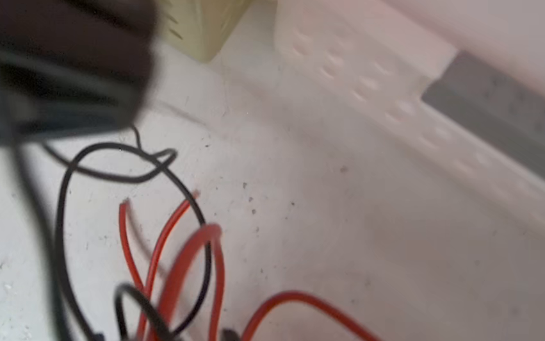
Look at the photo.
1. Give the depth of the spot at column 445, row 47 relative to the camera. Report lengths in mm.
It's roughly 127 mm from the lens.
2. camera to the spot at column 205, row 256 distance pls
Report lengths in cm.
Its depth is about 19 cm.
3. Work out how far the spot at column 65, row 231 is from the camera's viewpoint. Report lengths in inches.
It's roughly 7 in from the lens.
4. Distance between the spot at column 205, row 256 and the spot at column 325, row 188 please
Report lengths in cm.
roughly 6 cm
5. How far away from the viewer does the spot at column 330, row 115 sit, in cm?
It's 21 cm away.
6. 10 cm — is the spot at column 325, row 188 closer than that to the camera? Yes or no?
no
